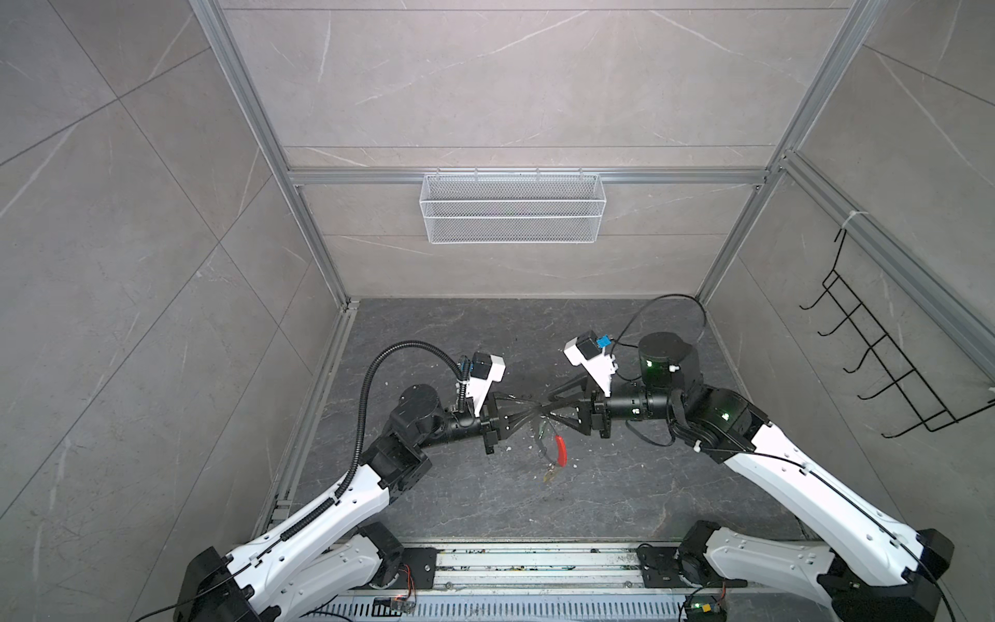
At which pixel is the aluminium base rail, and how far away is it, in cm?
(540, 567), 76.7 cm
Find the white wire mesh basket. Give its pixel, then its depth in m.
(450, 203), 0.919 m
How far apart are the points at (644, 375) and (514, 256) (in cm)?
70.6
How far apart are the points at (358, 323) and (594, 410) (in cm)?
87.6
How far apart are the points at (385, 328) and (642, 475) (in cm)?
81.4
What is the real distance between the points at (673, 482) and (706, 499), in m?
0.072
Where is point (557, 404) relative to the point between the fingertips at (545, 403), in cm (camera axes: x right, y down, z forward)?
1.5, -0.7, -4.0
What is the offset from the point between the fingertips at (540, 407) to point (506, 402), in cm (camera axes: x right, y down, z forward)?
-5.6, -1.3, -2.6
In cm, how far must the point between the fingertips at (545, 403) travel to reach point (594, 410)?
9.9
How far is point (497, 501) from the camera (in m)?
0.837
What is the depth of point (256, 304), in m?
0.858
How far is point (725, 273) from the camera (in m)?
1.162
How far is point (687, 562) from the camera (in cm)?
65.5
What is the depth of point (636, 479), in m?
0.867
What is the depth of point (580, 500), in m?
0.838
